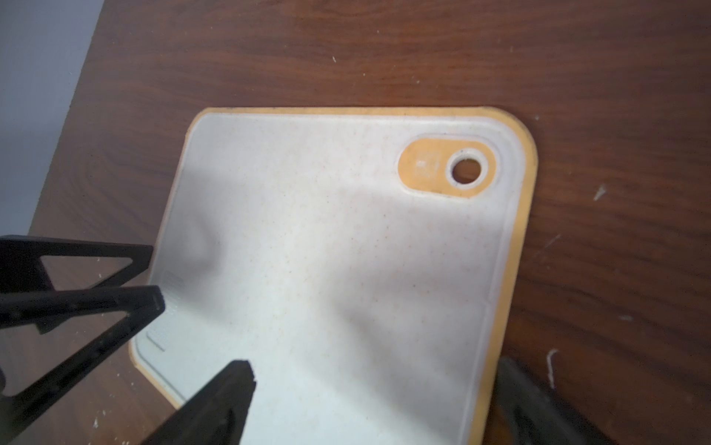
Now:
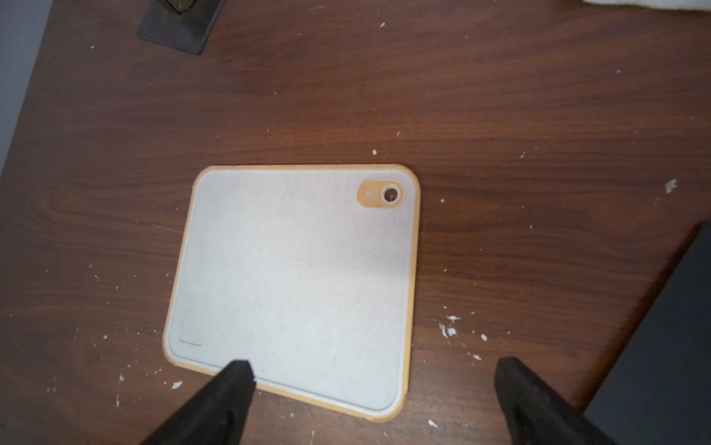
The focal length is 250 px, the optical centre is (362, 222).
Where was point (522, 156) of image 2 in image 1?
out of view
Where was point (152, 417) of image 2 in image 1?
out of view
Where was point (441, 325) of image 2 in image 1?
out of view
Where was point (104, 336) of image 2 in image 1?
hidden
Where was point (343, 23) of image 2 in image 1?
out of view
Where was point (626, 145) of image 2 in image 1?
out of view
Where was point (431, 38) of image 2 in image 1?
out of view
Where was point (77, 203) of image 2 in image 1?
[98, 175]
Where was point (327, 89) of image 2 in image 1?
[435, 41]
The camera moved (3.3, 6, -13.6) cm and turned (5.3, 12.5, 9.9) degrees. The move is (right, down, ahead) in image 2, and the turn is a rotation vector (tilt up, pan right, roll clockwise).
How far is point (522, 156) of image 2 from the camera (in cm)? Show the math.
Same point in image 1: out of view, so can't triangulate
Depth ~ 21.0 cm
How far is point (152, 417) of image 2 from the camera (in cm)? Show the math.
Same point in image 1: out of view, so can't triangulate
Depth ~ 26.3 cm
